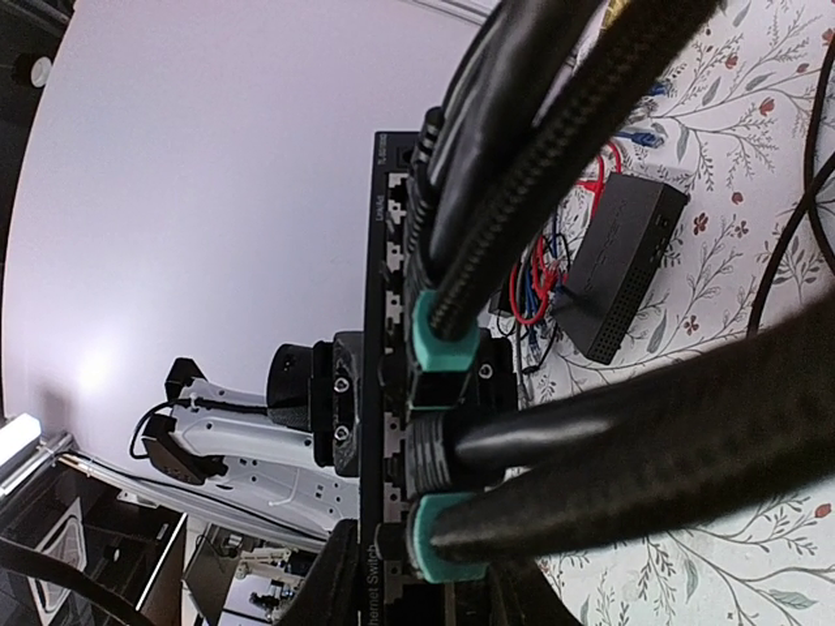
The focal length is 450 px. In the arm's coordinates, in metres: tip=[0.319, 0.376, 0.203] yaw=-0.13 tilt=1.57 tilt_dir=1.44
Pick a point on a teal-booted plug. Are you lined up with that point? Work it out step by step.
Teal-booted plug: at (439, 573)
Spot straight below the gripper: (822, 556)
Gap right in the picture ≈ 0.030 m, ignoring height (the point only appears left of the landing spot because of the viewpoint)
Gap up in the picture ≈ -0.028 m
Picture right, in the arm's axes = (cos(yaw), sin(yaw)) = (cos(-0.13), sin(-0.13)) = (0.992, -0.130)
Picture up, in the arm's axes = (-sin(yaw), cos(yaw)) = (0.130, 0.992)
Move = gap right × picture right + gap up × picture up = 0.030 × (0.992, -0.130) + (-0.028) × (0.130, 0.992) = (0.026, -0.032) m
New position = tip + move = (0.319, 0.376) + (0.026, -0.032) = (0.345, 0.344) m
Length of the move = √(0.026² + (-0.032)²) = 0.041 m
Lined up (within 0.02 m)? 0.041 ≥ 0.02, so no
